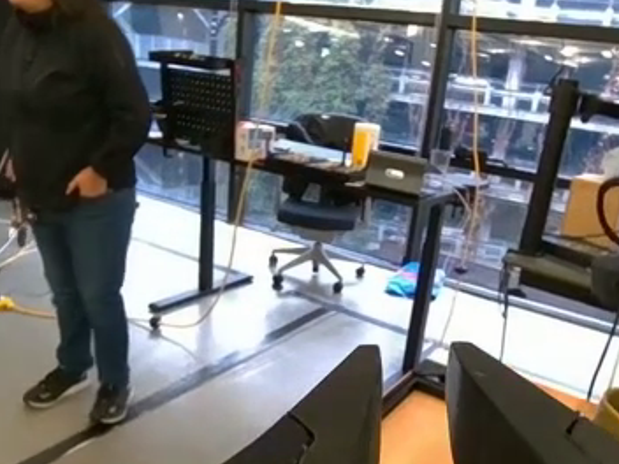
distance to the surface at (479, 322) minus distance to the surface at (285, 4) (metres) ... -0.80
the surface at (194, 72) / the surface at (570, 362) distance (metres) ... 2.30
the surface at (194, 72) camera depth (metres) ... 2.60
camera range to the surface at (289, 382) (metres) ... 2.57
